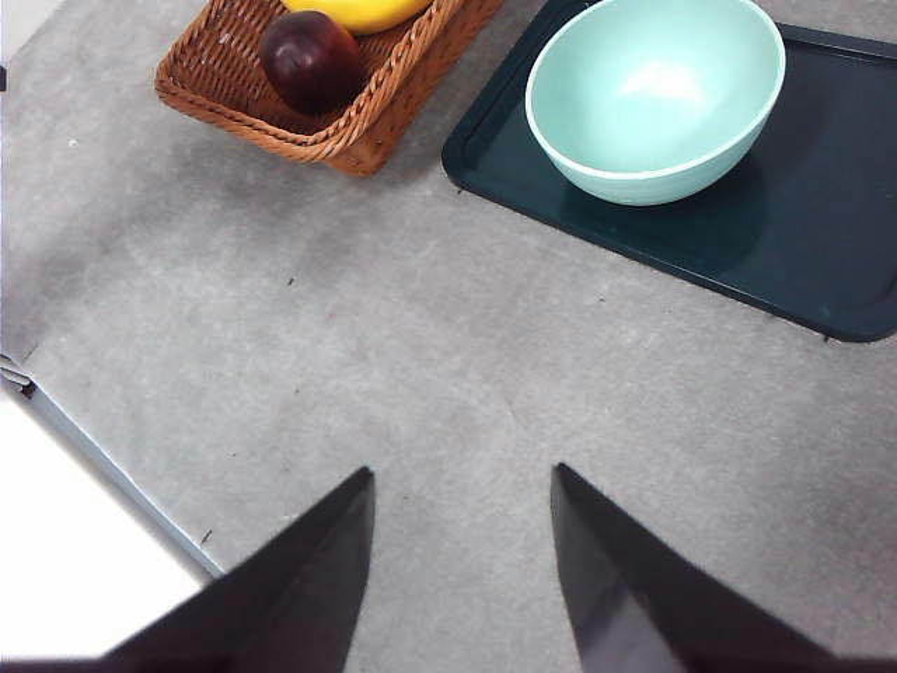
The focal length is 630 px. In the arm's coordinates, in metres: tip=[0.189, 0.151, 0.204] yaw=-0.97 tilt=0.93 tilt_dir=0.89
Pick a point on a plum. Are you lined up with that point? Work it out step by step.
Plum: pixel (311, 60)
Spot straight below the gripper: (611, 597)
Error right in the picture ≈ -0.143 m
Error up in the picture ≈ 0.315 m
Picture right, in the arm's axes = (cos(yaw), sin(yaw)) = (cos(-0.97), sin(-0.97)) = (0.565, -0.825)
Picture up, in the arm's axes = (-sin(yaw), cos(yaw)) = (0.825, 0.565)
Move = error right · picture right + error up · picture up = -0.143 · (0.565, -0.825) + 0.315 · (0.825, 0.565) = (0.179, 0.296) m
Target = tip + move = (0.189, 0.151) + (0.179, 0.296) = (0.368, 0.447) m
Length of the move = √(0.179² + 0.296²) = 0.346 m
Lined up (within 0.02 m)? 0.346 ≥ 0.02, so no
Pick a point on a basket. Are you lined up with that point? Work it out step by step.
Basket: pixel (237, 87)
Spot straight below the gripper: (611, 597)
Error right in the picture ≈ -0.226 m
Error up in the picture ≈ 0.351 m
Picture right, in the arm's axes = (cos(yaw), sin(yaw)) = (cos(-0.97), sin(-0.97)) = (0.565, -0.825)
Picture up, in the arm's axes = (-sin(yaw), cos(yaw)) = (0.825, 0.565)
Move = error right · picture right + error up · picture up = -0.226 · (0.565, -0.825) + 0.351 · (0.825, 0.565) = (0.162, 0.385) m
Target = tip + move = (0.189, 0.151) + (0.162, 0.385) = (0.351, 0.536) m
Length of the move = √(0.162² + 0.385²) = 0.418 m
Lined up (within 0.02 m)? 0.418 ≥ 0.02, so no
